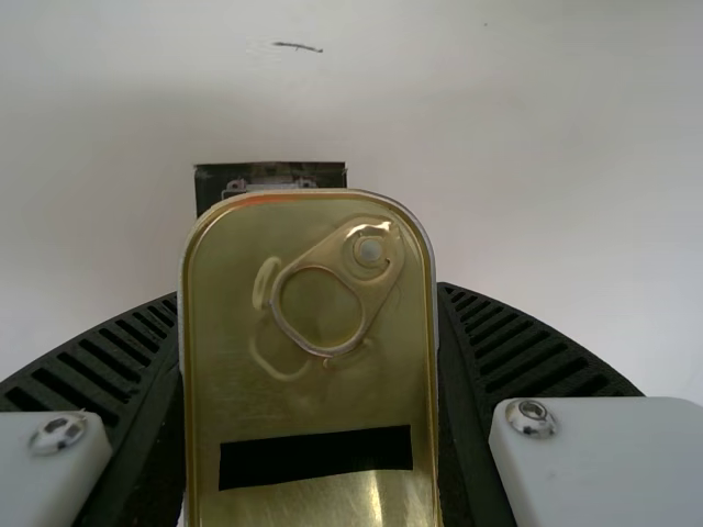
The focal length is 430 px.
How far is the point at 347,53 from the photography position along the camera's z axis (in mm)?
206

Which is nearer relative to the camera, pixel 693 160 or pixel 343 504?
pixel 343 504

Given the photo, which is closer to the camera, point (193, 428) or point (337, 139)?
point (193, 428)

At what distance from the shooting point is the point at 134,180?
0.617 feet

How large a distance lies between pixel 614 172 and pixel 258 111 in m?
0.191

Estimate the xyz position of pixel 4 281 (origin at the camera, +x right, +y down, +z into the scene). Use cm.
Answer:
(-14.6, 1.1, 17.9)

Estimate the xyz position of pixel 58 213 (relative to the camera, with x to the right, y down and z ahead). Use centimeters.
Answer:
(-12.6, -1.9, 18.3)

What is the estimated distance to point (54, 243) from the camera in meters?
0.182

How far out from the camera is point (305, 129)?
7.95 inches

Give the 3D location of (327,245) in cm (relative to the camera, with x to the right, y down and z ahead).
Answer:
(-0.5, -0.3, 9.7)

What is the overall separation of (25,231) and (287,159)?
0.116 meters

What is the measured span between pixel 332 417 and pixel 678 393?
0.241m

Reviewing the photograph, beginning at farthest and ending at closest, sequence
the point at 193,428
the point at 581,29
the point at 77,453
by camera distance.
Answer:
the point at 581,29 → the point at 193,428 → the point at 77,453

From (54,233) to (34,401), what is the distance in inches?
5.29

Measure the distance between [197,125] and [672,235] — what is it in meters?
0.259

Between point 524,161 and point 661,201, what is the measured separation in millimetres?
87

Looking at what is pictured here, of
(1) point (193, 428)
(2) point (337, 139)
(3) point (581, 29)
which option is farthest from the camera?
(3) point (581, 29)

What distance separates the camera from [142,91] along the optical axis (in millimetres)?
189

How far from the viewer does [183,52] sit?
19.2cm

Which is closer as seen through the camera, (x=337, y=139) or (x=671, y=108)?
(x=337, y=139)

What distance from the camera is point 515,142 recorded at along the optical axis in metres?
0.222

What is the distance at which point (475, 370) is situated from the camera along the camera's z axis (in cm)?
8.5

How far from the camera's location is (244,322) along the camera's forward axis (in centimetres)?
9.4
